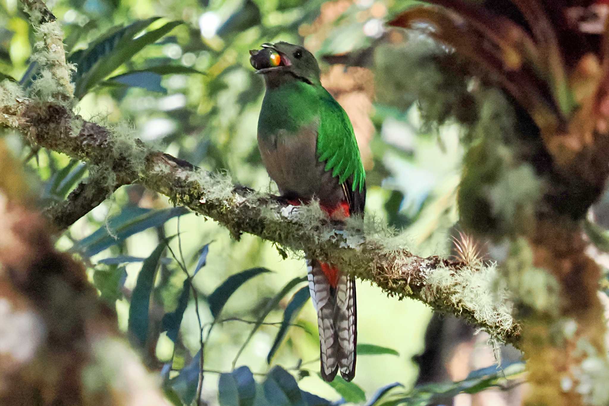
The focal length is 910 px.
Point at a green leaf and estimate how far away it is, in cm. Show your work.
Pixel: (125, 227)
Edge pixels: (70, 249), (183, 207)
Size in pixels = sqrt((183 - 70)^2 + (249 - 207)^2) = 121 px
Real size ≈ 12.9 cm
Distance from the camera = focal length * real size / size in pixels = 910 * 12.9 / 121 = 97.0 cm
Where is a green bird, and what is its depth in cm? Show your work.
Pixel: (313, 173)
Edge pixels: (288, 44), (352, 378)
Size in pixels = sqrt((352 - 288)^2 + (378 - 44)^2) = 340 px
Real size ≈ 36.9 cm
Distance from the camera = focal length * real size / size in pixels = 910 * 36.9 / 340 = 98.8 cm
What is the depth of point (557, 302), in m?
0.678
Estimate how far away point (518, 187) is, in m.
0.695
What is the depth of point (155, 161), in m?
0.803
